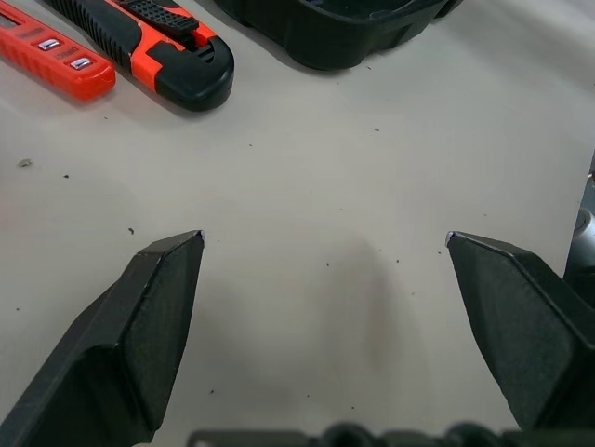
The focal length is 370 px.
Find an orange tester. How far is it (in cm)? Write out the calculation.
Location: (38, 48)
Edges: (38, 76), (61, 34)
Span in pixels = √((61 − 38)² + (76 − 34)²) = 48 px
True span ≈ 1.8 cm
Distance from the camera = focal length × true span ÷ span in pixels = 370 × 1.8 ÷ 48 = 13.9 cm
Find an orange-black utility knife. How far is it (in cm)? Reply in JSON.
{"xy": [152, 37], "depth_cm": 14.3}
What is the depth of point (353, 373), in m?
0.111
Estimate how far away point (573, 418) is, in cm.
6.1
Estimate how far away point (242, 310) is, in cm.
11.0
